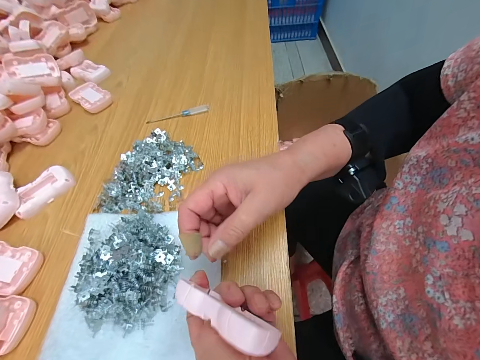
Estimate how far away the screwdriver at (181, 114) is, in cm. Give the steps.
Edges: (146, 123), (209, 107)
Actual size across the line of sight ≈ 11.9 cm
Size in the image = √((209 - 146)² + (123 - 107)²) = 65 px
Focal length ≈ 230 px
Depth = focal length · actual size / size in the image = 230 · 11.9 / 65 = 42.1 cm
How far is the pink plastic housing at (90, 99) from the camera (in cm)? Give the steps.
Edges: (77, 86), (106, 108)
Actual size across the line of sight ≈ 7.1 cm
Size in the image = √((106 - 77)² + (108 - 86)²) = 36 px
Depth = focal length · actual size / size in the image = 230 · 7.1 / 36 = 45.4 cm
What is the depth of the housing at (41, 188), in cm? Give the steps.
Edges: (15, 214), (73, 175)
Actual size across the line of sight ≈ 10.4 cm
Size in the image = √((73 - 15)² + (214 - 175)²) = 70 px
Depth = focal length · actual size / size in the image = 230 · 10.4 / 70 = 34.2 cm
